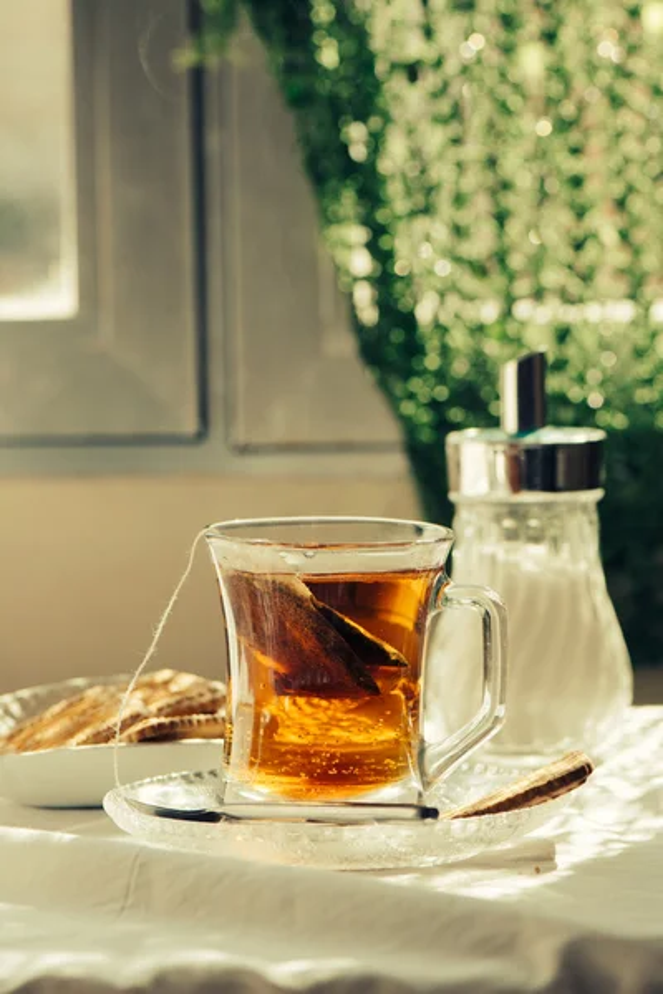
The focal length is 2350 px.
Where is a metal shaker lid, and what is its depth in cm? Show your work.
Position in the image: (524, 446)
Opposite edges: (448, 463), (602, 431)
Apparent size = √((602 − 448)² + (463 − 431)²) = 157 px
True size ≈ 5.8 cm
Distance = focal length × true size ÷ apparent size = 2350 × 5.8 ÷ 157 = 86.8 cm
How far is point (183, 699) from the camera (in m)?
0.856
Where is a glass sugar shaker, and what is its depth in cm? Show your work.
Position in the image: (537, 572)
Opposite edges: (511, 363), (561, 751)
Apparent size = √((561 − 511)² + (751 − 363)²) = 391 px
True size ≈ 14.6 cm
Distance = focal length × true size ÷ apparent size = 2350 × 14.6 ÷ 391 = 87.7 cm
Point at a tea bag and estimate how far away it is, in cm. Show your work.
Position in the image: (305, 638)
Opposite edges: (224, 583), (378, 688)
Apparent size = √((378 − 224)² + (688 − 583)²) = 186 px
True size ≈ 5.7 cm
Distance = focal length × true size ÷ apparent size = 2350 × 5.7 ÷ 186 = 72.0 cm
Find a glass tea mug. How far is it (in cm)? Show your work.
Position in the image: (342, 656)
Opposite edges: (319, 517), (372, 799)
Apparent size = √((372 − 319)² + (799 − 517)²) = 287 px
True size ≈ 8.9 cm
Distance = focal length × true size ÷ apparent size = 2350 × 8.9 ÷ 287 = 72.9 cm
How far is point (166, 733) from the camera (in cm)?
82.4
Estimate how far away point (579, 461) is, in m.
0.870
